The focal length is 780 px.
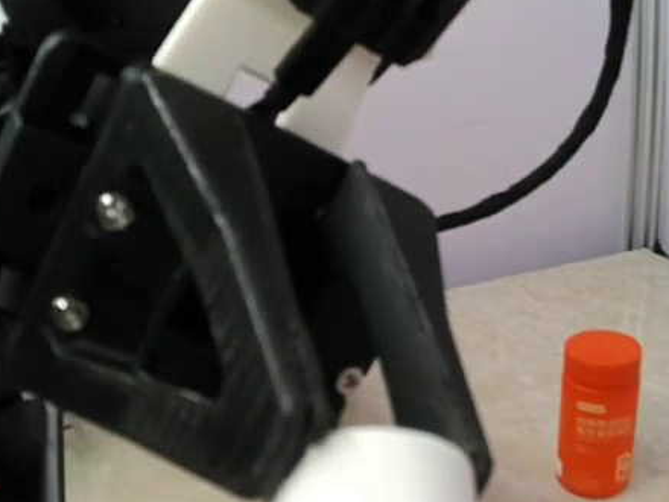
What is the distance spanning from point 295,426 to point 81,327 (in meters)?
0.063

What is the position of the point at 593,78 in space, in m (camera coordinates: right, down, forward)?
(0.318, -0.213, 0.915)

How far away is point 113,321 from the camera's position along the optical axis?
142 mm

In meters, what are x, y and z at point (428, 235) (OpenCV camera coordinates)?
(0.020, -0.003, 0.162)

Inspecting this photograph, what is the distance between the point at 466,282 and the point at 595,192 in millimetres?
211

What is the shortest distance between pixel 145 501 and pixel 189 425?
0.478 metres

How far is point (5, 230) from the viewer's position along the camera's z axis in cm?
15.3

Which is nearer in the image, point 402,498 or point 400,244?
point 402,498

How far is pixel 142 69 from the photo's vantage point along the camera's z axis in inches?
5.30

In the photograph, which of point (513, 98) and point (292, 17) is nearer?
point (292, 17)

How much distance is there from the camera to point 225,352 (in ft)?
0.344

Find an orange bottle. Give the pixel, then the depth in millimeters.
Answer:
(598, 414), 480 millimeters

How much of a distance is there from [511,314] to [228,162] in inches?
27.75

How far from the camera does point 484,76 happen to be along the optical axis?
86.3cm

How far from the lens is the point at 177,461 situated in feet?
0.354

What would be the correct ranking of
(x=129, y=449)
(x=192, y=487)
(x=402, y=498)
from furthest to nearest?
(x=129, y=449) > (x=192, y=487) > (x=402, y=498)

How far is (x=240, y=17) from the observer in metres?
0.166

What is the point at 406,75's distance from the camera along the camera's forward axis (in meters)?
0.831
